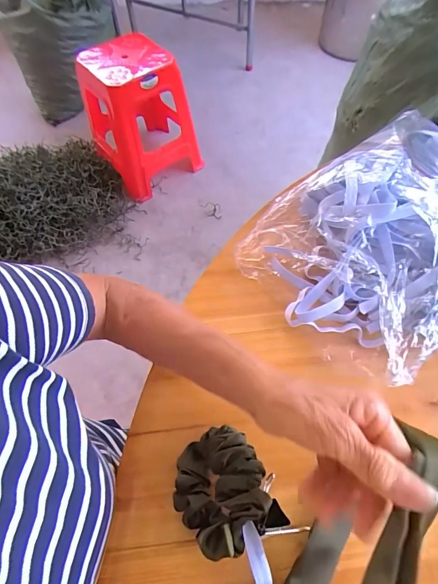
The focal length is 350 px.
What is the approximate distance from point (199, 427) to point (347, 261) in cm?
22.1

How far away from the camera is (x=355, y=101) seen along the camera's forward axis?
26.86 inches

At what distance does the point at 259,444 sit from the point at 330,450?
13.9 centimetres

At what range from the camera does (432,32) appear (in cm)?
54.2

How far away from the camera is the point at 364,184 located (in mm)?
384

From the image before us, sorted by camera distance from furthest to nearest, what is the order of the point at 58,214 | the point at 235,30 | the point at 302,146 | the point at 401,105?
the point at 235,30, the point at 302,146, the point at 58,214, the point at 401,105

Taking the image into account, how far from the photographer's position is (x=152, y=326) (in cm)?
31.2

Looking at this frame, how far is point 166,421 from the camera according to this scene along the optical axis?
342mm

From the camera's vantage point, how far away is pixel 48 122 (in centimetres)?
190.0

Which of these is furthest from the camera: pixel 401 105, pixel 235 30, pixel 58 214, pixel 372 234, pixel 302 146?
pixel 235 30

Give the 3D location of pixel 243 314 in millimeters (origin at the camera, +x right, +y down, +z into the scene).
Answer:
(29, 26, 399)

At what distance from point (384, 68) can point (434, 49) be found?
0.08 metres

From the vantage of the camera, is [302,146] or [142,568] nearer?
[142,568]

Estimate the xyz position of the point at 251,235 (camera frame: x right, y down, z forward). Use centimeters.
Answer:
(3.9, -6.7, 41.6)

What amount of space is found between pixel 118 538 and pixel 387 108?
729 millimetres

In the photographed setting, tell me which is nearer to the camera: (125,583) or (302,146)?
(125,583)

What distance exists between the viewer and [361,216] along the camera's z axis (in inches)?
14.52

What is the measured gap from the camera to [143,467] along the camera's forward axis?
0.32 m

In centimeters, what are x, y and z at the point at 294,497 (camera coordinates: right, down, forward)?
(6.6, 17.9, 30.3)

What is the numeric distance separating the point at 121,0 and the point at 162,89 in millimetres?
1444

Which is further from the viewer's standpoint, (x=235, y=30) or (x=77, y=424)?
(x=235, y=30)

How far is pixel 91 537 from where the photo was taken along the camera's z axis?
0.24 metres

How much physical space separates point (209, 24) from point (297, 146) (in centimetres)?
107.1
